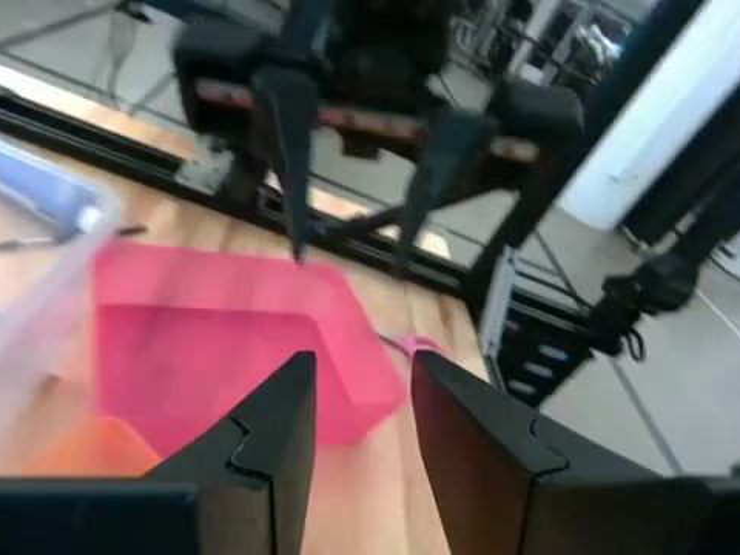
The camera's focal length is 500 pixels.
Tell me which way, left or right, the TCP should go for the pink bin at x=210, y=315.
Left
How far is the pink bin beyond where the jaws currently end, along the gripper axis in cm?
About 37 centimeters
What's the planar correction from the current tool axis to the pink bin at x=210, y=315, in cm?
12 centimeters to the left, 15 centimeters down
